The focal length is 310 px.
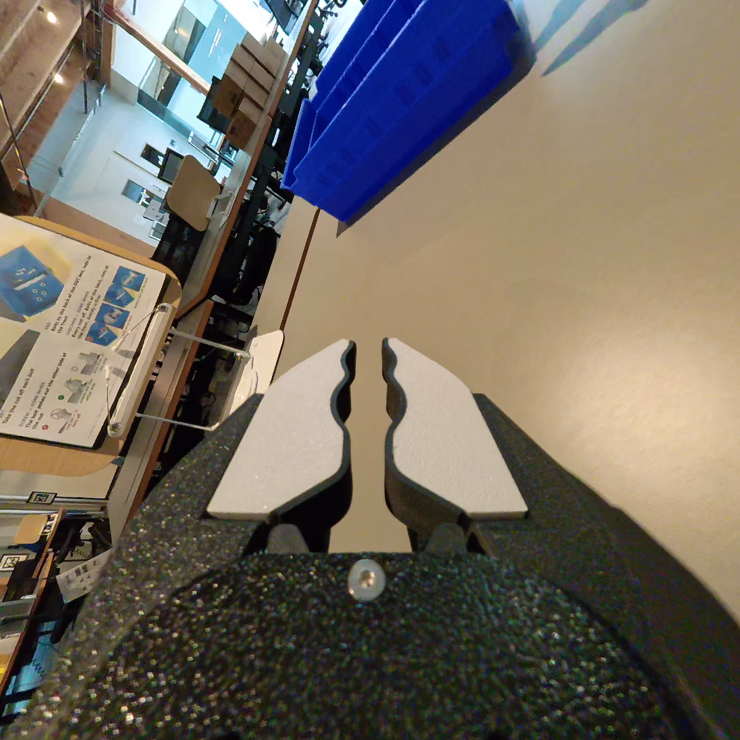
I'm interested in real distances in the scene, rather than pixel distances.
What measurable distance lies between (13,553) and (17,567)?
0.508m

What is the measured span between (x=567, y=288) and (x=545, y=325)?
0.027 meters

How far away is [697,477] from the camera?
13.3 centimetres

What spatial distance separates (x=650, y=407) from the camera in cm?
15.2

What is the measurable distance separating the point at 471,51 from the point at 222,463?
0.403 metres

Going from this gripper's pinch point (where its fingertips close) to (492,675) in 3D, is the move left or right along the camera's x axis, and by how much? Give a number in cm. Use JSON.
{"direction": "right", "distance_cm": 1.6}

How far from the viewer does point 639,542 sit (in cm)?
14.0

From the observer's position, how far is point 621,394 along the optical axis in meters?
0.162

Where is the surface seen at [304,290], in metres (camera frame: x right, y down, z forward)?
(-0.109, -0.131, 0.515)

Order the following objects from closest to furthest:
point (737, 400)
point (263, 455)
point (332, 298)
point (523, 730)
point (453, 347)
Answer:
point (523, 730), point (263, 455), point (737, 400), point (453, 347), point (332, 298)

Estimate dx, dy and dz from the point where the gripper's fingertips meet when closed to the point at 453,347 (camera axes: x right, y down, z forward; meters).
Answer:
(0.068, -0.008, 0.108)

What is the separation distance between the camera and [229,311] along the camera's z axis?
1996 mm

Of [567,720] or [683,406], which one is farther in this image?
[683,406]

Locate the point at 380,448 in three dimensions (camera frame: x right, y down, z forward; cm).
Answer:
(0.9, 6.9, 27.5)

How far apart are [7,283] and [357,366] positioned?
0.500 metres

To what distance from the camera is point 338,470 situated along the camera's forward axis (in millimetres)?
72

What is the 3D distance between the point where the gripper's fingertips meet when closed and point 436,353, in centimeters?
13.2

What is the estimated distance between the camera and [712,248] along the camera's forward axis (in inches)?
6.07

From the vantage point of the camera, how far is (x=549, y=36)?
0.938 feet

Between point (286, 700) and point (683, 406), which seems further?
point (683, 406)

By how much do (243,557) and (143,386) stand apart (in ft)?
1.779

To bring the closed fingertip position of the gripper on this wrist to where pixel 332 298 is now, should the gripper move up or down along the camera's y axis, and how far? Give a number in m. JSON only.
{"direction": "up", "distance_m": 0.091}

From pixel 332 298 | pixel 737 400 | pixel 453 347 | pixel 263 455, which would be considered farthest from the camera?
pixel 332 298

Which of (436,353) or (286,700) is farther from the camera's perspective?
(436,353)

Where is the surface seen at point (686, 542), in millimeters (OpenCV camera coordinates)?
(132, 72, 130)

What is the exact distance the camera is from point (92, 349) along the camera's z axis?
45.6 centimetres

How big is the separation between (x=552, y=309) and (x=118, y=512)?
2.090 metres
